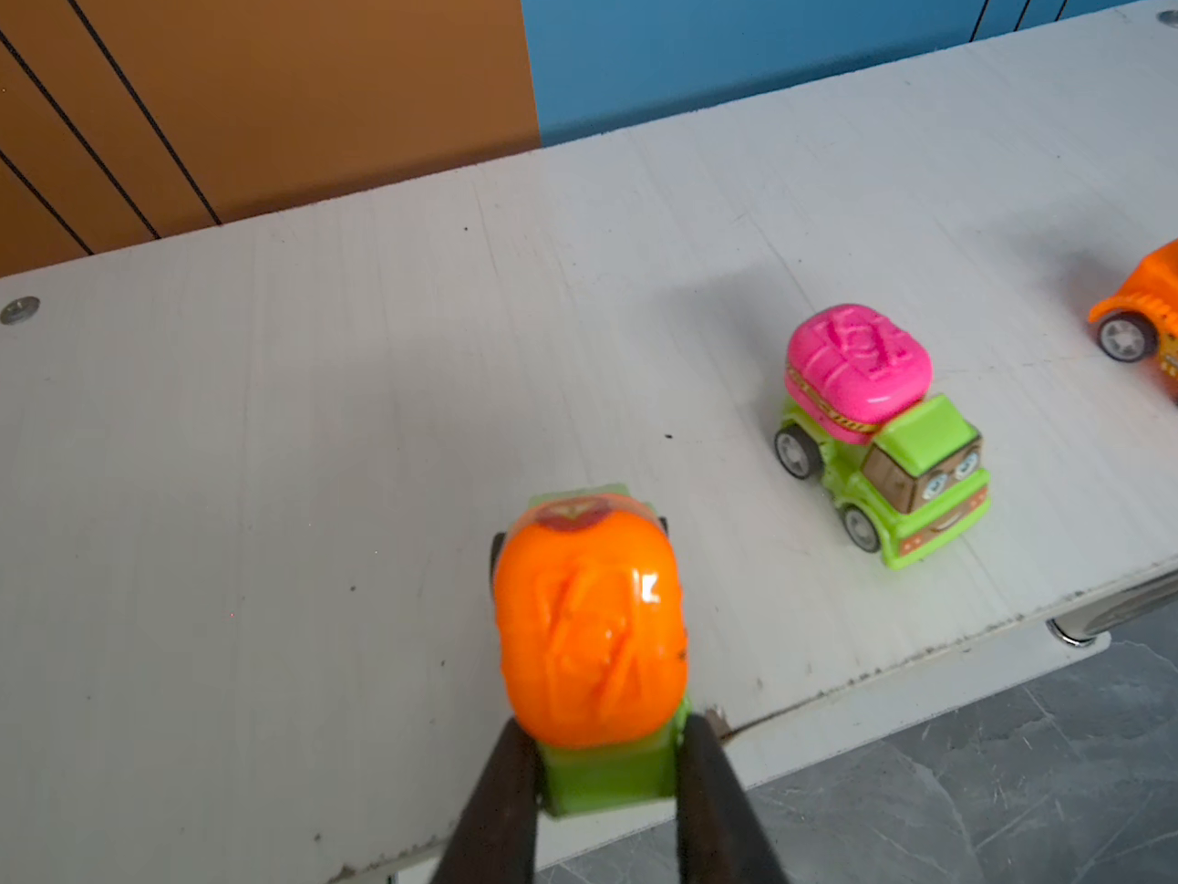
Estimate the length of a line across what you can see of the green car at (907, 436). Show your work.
True size ≈ 3.2 cm
Opposite edges: (836, 505), (948, 399)
Size in the image = √((948 − 836)² + (505 − 399)²) = 154 px
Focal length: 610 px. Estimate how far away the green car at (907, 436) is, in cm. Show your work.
Depth = focal length × true size ÷ size in the image = 610 × 3.2 ÷ 154 = 12.7 cm
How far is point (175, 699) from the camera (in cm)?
13.5
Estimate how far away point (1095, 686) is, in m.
0.443
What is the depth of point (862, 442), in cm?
13.7
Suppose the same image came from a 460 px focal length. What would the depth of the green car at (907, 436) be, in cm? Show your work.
Depth = focal length × true size ÷ size in the image = 460 × 3.2 ÷ 154 = 9.6 cm
